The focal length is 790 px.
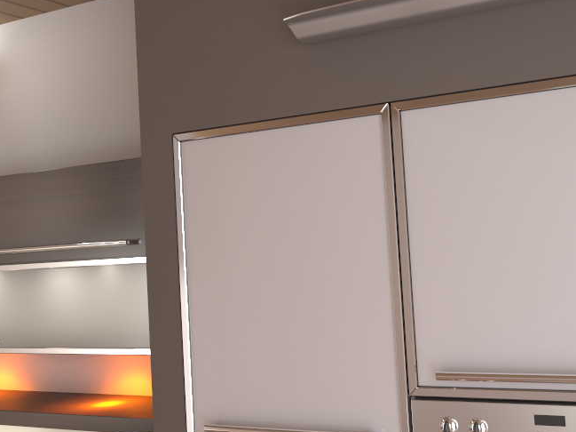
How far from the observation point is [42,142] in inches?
122

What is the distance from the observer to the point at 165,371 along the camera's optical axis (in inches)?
79.2

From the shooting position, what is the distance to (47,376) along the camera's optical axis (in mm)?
3081

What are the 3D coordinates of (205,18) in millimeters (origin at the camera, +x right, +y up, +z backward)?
(-202, 487, -1950)

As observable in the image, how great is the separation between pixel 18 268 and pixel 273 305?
3.98 feet

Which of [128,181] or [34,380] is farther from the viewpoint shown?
[34,380]

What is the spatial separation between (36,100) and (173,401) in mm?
1596

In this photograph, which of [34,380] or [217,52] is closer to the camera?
[217,52]

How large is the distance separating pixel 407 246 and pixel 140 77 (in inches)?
33.6

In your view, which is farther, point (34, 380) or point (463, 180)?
point (34, 380)

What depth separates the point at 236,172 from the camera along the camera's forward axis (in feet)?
6.27

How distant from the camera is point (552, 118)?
1.52 meters

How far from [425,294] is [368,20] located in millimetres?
594

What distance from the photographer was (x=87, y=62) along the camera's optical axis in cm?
299

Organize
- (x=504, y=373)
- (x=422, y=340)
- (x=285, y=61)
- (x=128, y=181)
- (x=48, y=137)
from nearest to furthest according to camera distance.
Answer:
(x=504, y=373)
(x=422, y=340)
(x=285, y=61)
(x=128, y=181)
(x=48, y=137)

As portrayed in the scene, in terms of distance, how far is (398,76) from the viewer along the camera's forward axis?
168 centimetres

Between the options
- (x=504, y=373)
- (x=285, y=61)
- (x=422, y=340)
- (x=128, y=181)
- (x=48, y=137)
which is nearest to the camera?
(x=504, y=373)

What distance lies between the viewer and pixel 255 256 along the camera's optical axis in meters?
1.88

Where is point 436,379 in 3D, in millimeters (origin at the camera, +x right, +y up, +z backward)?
(305, -335, -1610)

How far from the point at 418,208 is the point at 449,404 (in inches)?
16.2

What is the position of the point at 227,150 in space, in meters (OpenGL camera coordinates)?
(-0.15, 0.16, -1.93)

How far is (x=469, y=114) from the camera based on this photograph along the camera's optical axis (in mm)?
1606

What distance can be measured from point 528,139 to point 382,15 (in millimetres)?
399
